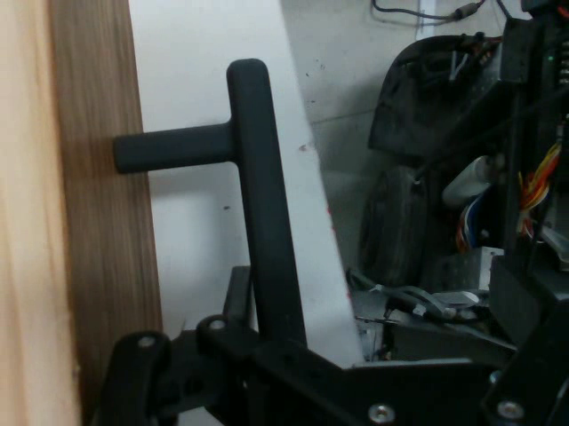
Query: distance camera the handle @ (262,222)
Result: About 18.1 cm.
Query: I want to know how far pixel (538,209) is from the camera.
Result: 50.0 cm or so.
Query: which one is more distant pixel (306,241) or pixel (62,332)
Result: Pixel (306,241) is further away.
